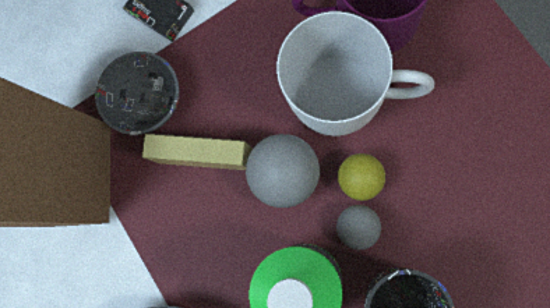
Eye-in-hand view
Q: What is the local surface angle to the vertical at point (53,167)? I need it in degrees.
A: 0
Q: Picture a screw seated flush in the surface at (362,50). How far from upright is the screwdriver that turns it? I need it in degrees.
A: 85
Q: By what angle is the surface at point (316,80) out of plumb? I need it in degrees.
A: 90
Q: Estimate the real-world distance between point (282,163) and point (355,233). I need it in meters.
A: 0.088
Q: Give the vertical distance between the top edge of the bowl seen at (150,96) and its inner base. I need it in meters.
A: 0.031
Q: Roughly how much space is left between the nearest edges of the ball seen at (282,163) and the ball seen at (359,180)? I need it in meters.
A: 0.018
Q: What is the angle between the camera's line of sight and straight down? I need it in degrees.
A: 10
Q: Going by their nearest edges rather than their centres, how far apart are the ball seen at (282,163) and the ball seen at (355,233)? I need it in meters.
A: 0.032
